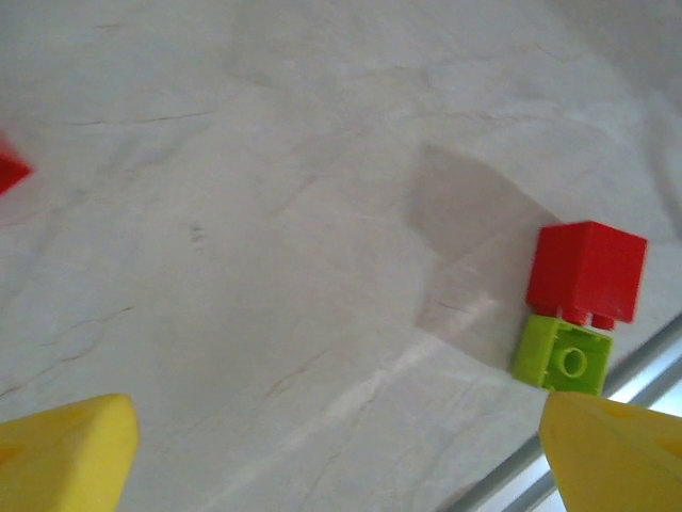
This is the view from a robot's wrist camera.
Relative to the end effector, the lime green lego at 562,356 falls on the right.
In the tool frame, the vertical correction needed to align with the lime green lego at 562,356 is 1.9 inches down.
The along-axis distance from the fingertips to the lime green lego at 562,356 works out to 3.0 inches.
